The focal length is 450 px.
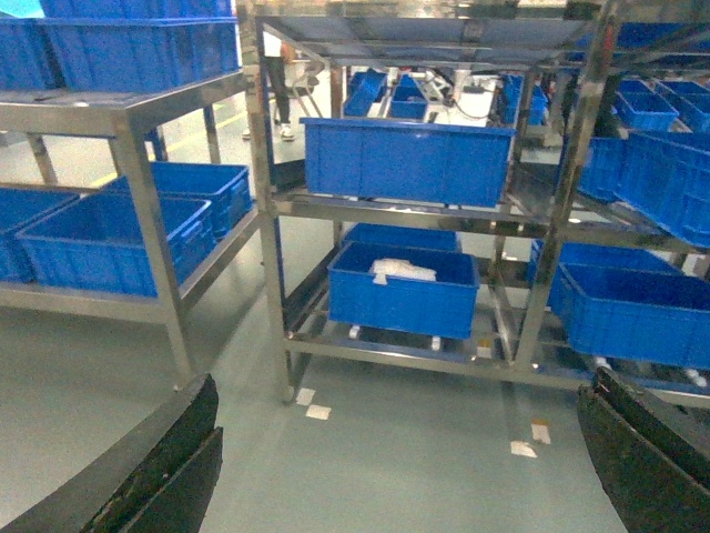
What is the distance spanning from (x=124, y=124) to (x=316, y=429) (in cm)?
93.6

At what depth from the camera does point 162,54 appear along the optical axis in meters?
1.13

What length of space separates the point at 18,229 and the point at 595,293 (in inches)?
69.69

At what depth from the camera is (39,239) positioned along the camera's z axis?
1.19m

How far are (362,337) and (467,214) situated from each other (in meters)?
0.59

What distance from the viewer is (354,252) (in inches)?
59.73

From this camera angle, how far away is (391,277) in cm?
124.4

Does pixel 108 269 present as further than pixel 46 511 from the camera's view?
Yes

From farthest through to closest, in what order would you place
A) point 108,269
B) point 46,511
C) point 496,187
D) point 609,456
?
point 108,269, point 496,187, point 609,456, point 46,511

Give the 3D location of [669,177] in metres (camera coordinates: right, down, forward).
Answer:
(0.625, -0.207, 0.917)

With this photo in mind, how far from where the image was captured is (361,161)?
1040mm

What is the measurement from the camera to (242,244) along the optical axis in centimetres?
159.9

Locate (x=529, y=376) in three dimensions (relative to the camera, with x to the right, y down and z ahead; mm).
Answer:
(431, 261, 1176)

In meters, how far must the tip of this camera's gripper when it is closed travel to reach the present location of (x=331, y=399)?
1.38

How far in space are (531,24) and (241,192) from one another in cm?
111.8

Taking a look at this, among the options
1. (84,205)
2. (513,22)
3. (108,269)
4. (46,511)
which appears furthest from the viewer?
(84,205)

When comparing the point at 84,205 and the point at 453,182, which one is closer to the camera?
the point at 453,182

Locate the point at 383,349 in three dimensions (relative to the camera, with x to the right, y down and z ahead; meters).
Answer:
(0.050, 0.198, 1.239)

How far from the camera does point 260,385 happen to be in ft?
4.85

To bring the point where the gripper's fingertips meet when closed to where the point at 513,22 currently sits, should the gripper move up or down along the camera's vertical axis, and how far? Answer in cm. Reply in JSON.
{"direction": "up", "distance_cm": 50.5}

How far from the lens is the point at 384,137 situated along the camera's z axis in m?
1.01

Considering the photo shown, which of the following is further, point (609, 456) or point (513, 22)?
point (513, 22)

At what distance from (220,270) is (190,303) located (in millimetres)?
202

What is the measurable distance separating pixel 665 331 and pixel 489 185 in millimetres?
641

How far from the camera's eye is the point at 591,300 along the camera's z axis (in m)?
1.18

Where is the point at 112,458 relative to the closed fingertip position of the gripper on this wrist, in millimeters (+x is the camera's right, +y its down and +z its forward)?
(-50, 7, -27)

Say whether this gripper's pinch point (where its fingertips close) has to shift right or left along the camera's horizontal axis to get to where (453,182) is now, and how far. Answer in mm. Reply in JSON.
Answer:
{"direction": "right", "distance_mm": 190}
